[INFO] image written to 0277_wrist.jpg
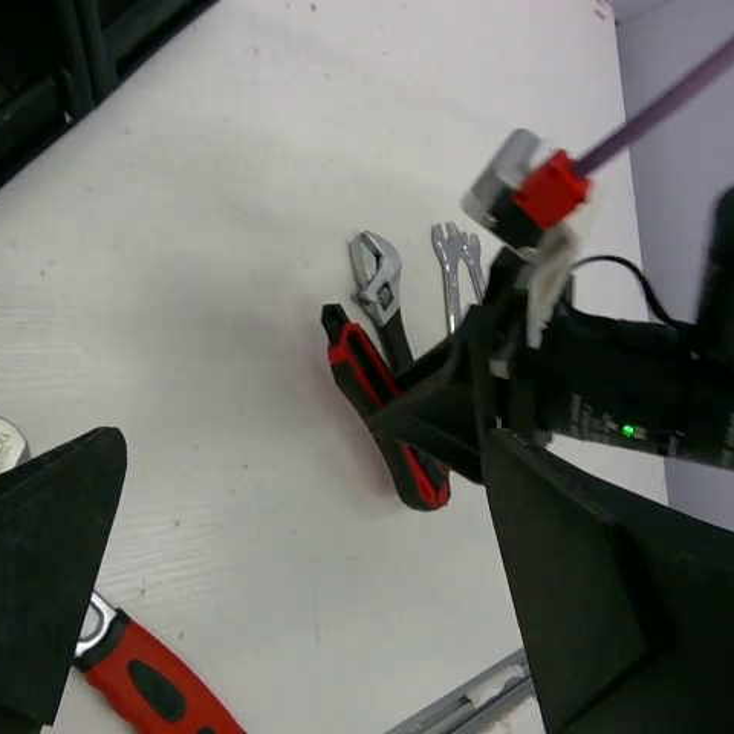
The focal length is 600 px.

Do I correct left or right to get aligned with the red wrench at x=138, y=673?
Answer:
Left.
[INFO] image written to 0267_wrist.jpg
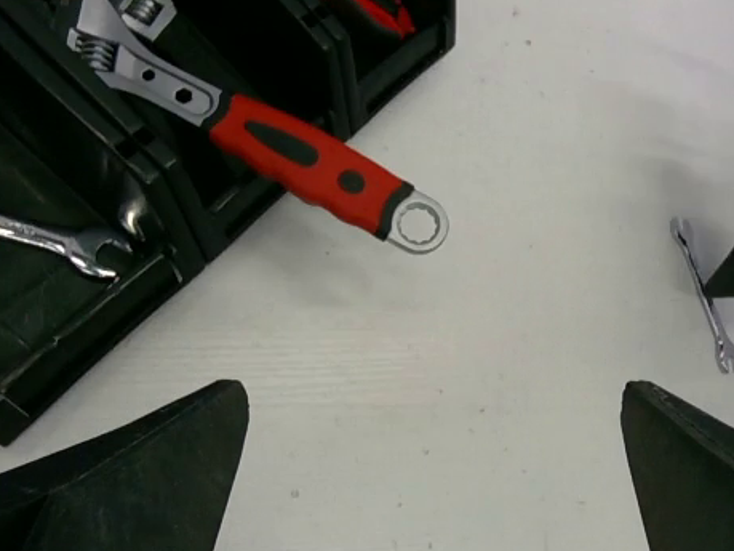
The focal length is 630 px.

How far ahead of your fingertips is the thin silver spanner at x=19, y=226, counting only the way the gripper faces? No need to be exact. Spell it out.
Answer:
Six inches.
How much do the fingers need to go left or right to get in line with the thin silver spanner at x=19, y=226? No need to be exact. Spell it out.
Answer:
Eight inches to the left.
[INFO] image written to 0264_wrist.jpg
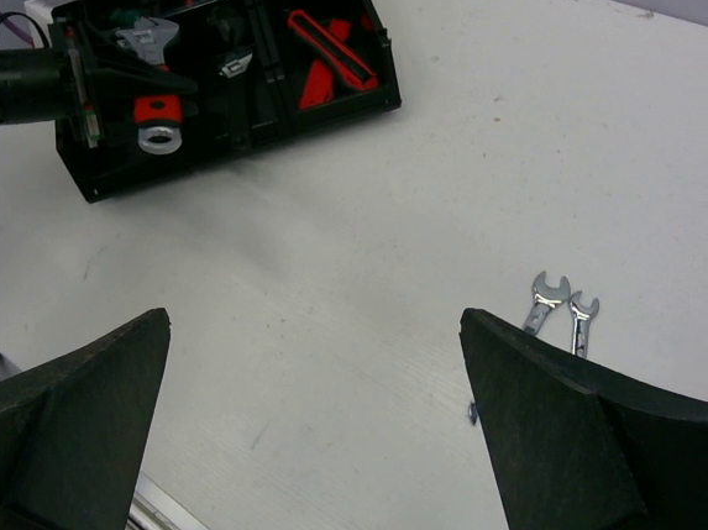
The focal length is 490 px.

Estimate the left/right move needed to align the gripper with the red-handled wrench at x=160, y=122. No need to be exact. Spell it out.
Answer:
Five inches to the left.
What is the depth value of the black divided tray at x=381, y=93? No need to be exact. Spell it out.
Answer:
Twenty inches.
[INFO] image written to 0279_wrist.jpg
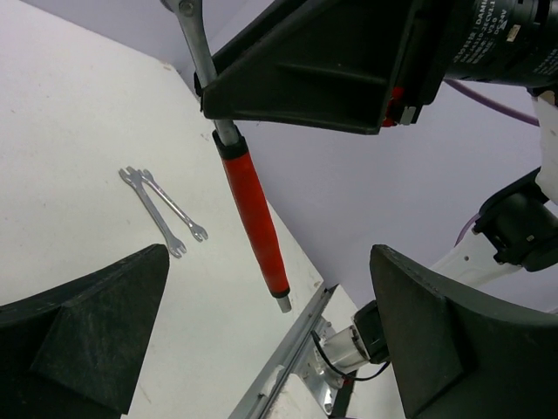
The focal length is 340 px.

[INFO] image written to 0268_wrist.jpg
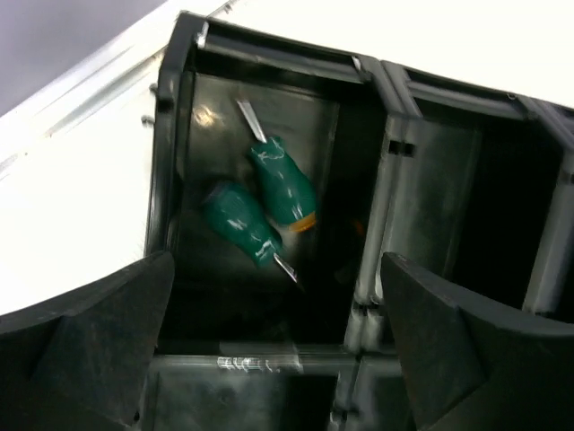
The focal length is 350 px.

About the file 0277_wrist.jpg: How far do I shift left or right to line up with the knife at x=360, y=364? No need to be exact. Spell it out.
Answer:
One inch to the right.
